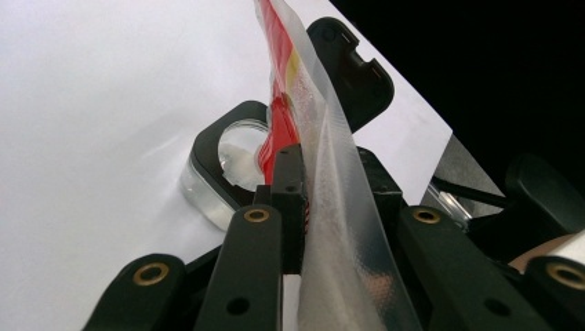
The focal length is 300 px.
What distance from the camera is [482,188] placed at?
144.3 cm

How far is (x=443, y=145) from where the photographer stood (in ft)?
1.47

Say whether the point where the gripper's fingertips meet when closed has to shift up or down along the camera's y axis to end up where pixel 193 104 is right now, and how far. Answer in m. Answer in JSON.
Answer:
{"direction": "up", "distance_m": 0.063}

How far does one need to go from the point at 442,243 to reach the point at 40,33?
0.34 metres

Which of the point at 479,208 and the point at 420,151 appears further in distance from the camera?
the point at 479,208

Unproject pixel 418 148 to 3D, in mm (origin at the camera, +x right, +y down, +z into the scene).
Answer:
(177, -25, 420)

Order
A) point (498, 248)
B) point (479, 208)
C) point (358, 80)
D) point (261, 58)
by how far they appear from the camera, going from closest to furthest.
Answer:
1. point (358, 80)
2. point (261, 58)
3. point (498, 248)
4. point (479, 208)

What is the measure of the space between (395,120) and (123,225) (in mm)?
349

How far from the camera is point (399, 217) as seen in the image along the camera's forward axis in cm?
7.9

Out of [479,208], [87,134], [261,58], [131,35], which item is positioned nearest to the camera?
[87,134]

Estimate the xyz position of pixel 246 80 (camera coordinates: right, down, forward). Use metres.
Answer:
(-0.052, -0.095, 0.334)

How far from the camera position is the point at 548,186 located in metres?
0.36

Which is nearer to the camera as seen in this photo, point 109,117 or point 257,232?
point 257,232

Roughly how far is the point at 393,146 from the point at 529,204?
168 mm

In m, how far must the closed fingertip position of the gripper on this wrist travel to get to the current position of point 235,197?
0.10

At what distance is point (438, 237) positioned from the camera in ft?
0.22

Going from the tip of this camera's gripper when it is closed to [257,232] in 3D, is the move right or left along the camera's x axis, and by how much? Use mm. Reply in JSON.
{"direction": "left", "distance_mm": 18}

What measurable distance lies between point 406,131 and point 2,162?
0.42 m

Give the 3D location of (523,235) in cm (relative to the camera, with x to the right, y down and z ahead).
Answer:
(29.1, 8.8, 37.5)

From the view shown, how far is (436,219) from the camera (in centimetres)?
7.5

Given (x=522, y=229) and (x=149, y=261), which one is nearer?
(x=149, y=261)

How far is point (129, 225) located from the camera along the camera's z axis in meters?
0.24

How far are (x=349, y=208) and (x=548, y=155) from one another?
1261mm

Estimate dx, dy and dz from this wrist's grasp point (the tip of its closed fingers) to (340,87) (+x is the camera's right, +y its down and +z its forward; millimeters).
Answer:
(21, -53, 84)

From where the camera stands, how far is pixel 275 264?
6.1 centimetres

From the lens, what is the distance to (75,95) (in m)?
0.25

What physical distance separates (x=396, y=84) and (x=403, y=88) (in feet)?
0.04
